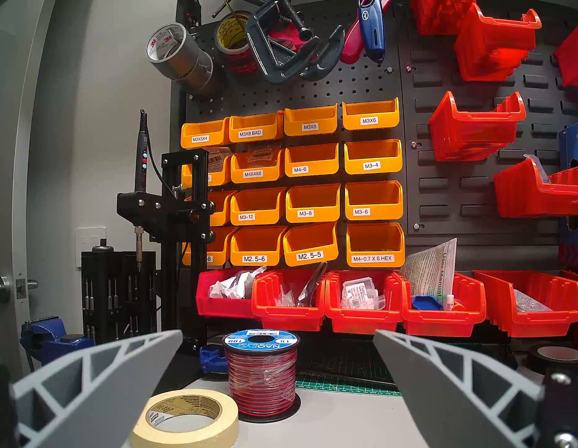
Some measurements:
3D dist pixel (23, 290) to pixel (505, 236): 1206 millimeters.
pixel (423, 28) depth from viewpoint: 536 millimeters.
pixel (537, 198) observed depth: 380 millimeters.
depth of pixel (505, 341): 533 millimeters.
